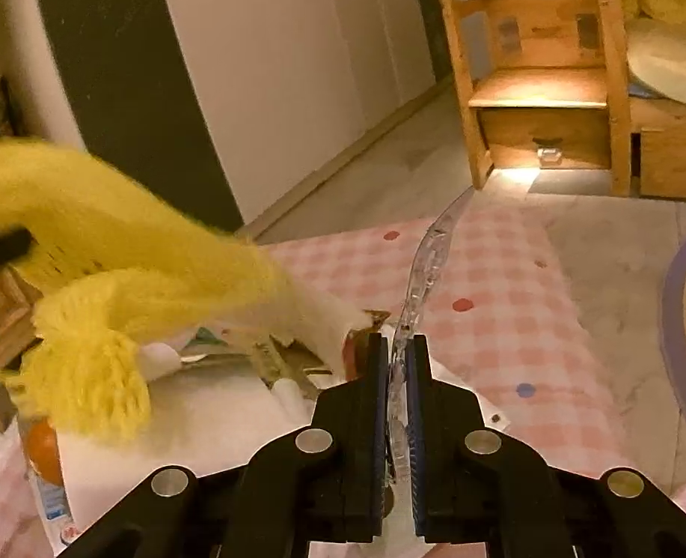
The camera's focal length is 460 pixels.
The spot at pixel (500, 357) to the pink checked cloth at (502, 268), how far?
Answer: 0.3 feet
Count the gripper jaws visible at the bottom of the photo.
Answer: There are two gripper jaws.
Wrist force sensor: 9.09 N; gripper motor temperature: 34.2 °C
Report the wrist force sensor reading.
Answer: The wrist force sensor reads 9.09 N.
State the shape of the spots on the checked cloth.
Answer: The spots are round.
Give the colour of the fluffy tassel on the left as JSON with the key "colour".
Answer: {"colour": "yellow"}
